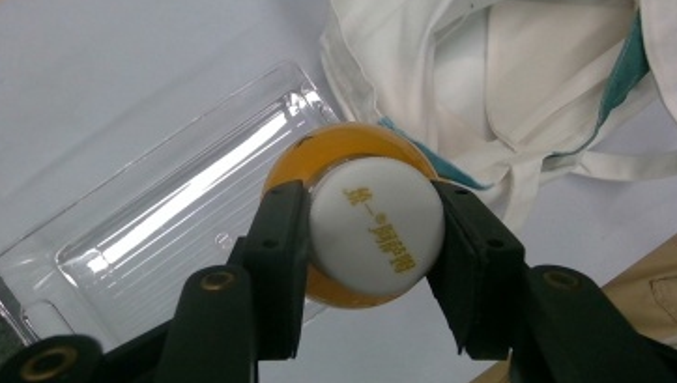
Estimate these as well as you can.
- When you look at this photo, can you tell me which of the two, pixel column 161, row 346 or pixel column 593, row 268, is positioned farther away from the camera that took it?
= pixel column 593, row 268
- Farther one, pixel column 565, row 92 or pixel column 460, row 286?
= pixel column 565, row 92
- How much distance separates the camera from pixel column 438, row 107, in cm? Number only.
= 35.0
